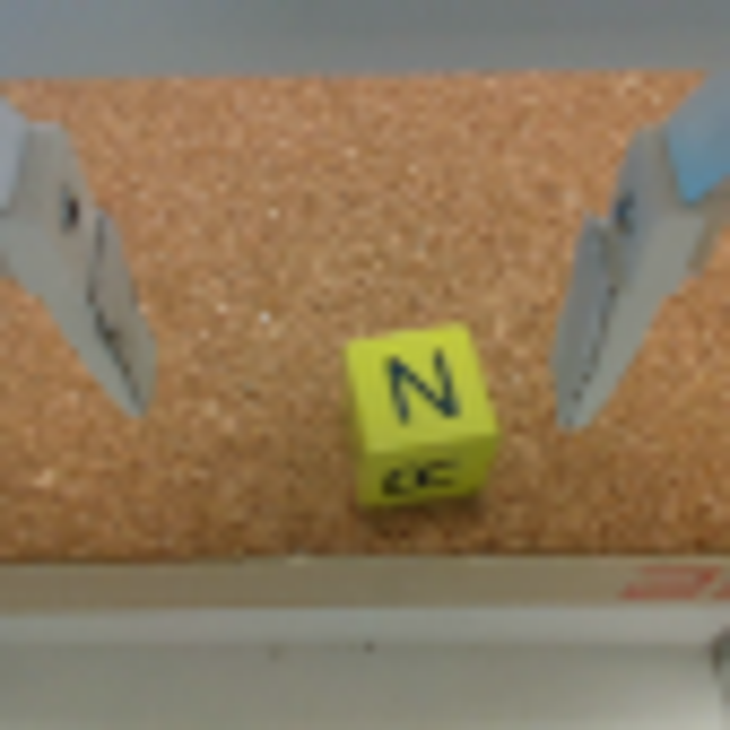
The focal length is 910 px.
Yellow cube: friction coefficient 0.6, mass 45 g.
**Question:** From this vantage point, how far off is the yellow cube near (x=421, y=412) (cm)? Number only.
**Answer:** 23.4

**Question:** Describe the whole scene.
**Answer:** A yellow cube with dark letters on its faces, including an N on top, sits on a brown, speckled cork-like surface. Two grey gripper fingers reach in from the left and right sides. A pale strip with part of a red marking runs along the near edge of the surface.

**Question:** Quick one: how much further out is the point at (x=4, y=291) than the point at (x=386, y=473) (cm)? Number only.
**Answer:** 5.5

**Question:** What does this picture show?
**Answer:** It shows a yellow lettered cube on a speckled brown surface between the two open fingers of a gripper.

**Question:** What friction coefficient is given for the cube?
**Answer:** 0.6

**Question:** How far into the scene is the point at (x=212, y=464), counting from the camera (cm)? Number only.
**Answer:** 26.2

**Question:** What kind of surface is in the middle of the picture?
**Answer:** It is a brown, speckled surface that looks like cork.

